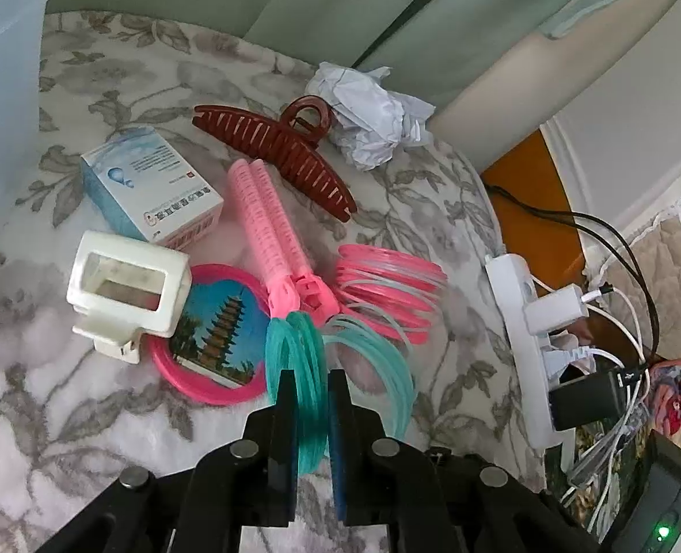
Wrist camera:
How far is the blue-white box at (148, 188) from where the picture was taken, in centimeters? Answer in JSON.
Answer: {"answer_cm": 14.9}
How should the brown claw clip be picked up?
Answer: Gently, without snapping its teeth
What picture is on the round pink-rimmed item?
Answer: It shows a tiered pagoda against a blue sky.
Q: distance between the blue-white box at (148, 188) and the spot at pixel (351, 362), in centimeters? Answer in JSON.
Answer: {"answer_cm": 14.3}
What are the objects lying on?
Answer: A pale fabric with a grey floral print
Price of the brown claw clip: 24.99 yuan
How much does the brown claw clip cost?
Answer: 24.99 yuan
